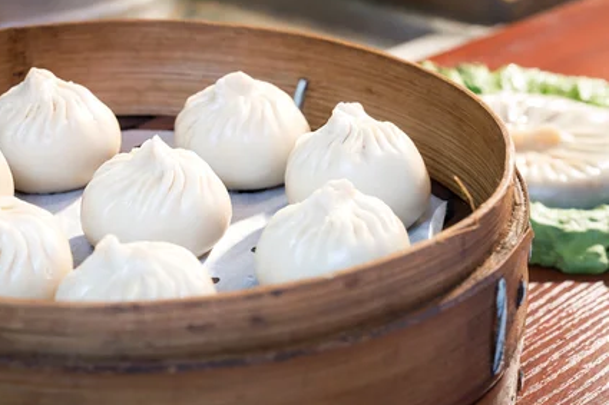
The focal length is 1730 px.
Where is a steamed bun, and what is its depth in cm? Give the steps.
Location: (136, 274)
Endpoints: (63, 279), (205, 269)
Size in pixels = √((205 - 63)² + (279 - 269)²) = 142 px
Real size ≈ 5.0 cm
Depth = focal length · real size / size in pixels = 1730 · 5.0 / 142 = 60.9 cm
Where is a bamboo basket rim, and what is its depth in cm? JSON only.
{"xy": [151, 305], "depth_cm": 55.8}
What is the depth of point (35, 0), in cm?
116.4
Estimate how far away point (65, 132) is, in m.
0.743
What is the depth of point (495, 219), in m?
0.622
